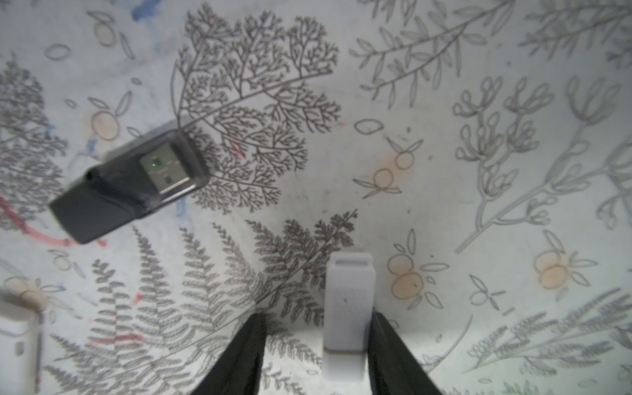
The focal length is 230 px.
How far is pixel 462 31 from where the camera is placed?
6.8 cm

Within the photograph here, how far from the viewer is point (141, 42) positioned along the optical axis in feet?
0.226

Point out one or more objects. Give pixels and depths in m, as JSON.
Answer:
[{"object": "floral mat", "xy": [486, 46], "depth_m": 0.069}, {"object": "white drive", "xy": [348, 298], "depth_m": 0.085}]

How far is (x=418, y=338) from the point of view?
99 mm

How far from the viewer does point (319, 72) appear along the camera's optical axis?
7.1 cm

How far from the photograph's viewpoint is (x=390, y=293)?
0.093 metres

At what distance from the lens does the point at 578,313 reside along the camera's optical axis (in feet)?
0.312

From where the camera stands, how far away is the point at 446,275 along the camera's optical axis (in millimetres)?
91

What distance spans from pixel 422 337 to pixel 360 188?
69 millimetres

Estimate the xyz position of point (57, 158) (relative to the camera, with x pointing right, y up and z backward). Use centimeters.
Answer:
(-9.0, 1.3, -7.9)

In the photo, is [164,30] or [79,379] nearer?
[164,30]

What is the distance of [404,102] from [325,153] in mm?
30

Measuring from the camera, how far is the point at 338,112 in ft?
0.243

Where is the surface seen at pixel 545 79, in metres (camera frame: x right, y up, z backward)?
(0.072, 0.035, -0.071)

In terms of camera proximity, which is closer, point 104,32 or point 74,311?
point 104,32

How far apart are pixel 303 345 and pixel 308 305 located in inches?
0.78

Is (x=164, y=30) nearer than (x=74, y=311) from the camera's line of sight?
Yes

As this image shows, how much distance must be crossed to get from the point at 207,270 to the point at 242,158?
1.77 inches
